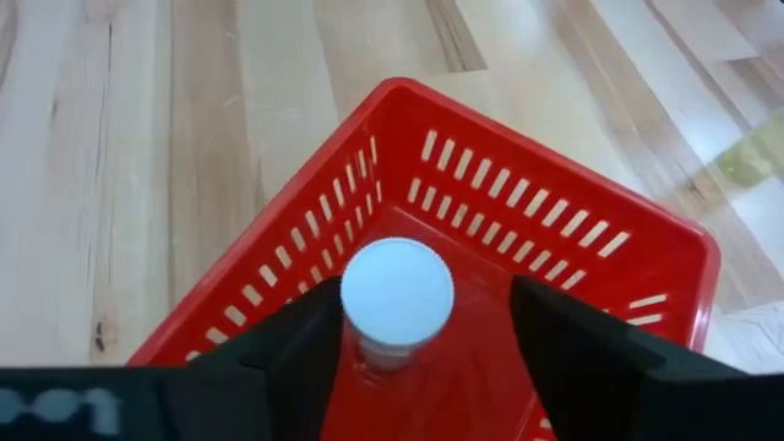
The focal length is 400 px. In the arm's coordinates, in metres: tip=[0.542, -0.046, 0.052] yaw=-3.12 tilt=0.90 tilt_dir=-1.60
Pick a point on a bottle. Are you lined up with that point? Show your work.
Bottle: pixel (396, 294)
Where the gripper would land if it went straight down: (432, 294)
Offset right in the picture ≈ -0.010 m
Offset up in the picture ≈ -0.003 m
Picture right, in the arm's axes = (cos(yaw), sin(yaw)) = (cos(-3.12), sin(-3.12)) = (-1.000, -0.022)
Picture up, in the arm's axes = (-sin(yaw), cos(yaw)) = (0.022, -1.000)
Move = offset right × picture right + offset up × picture up = -0.010 × (-1.000, -0.022) + (-0.003) × (0.022, -1.000) = (0.010, 0.003) m
New position = tip + move = (0.542, -0.046) + (0.010, 0.003) = (0.552, -0.043) m
Length of the move = √(0.010² + 0.003²) = 0.010 m
Lined up (within 0.02 m)? 0.010 < 0.02, so yes
